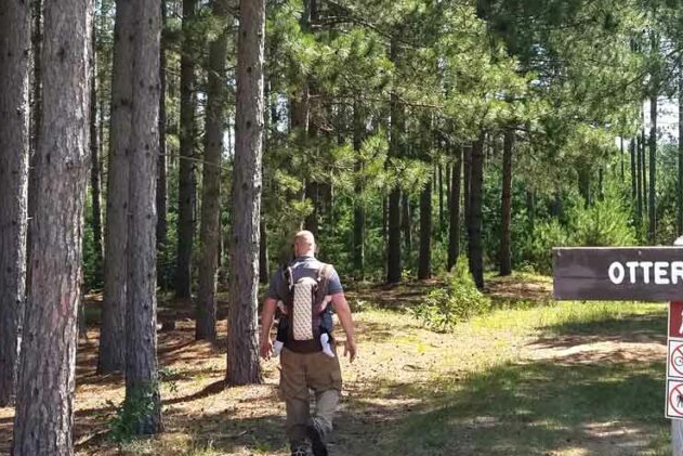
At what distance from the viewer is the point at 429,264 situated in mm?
24030

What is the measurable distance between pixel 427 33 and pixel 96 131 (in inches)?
722

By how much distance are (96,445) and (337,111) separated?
26.2 ft

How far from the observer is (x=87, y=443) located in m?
7.98

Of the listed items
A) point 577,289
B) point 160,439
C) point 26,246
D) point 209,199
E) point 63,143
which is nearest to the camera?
point 577,289

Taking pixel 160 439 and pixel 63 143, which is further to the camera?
pixel 160 439

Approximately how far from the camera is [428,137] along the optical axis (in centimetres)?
1415

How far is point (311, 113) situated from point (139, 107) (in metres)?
5.83

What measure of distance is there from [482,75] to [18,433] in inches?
349

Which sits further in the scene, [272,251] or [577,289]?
[272,251]

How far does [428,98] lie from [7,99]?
5.82 meters

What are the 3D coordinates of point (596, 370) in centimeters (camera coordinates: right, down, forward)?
(332, 185, 1130)

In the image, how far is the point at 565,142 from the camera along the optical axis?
58.2ft

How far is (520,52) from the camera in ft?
57.8

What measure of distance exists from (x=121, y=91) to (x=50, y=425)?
271 inches

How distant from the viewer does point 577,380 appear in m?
10.5

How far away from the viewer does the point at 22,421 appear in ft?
18.8

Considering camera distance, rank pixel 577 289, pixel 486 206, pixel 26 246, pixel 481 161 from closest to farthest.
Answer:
1. pixel 577 289
2. pixel 26 246
3. pixel 481 161
4. pixel 486 206

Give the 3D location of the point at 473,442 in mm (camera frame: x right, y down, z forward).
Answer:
(1153, 1861, 7664)

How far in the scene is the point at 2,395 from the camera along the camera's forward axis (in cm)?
1015

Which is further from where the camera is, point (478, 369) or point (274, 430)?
point (478, 369)

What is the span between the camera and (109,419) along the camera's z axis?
310 inches

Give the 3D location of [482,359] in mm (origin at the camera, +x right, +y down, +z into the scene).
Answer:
(1986, 1840, 12322)
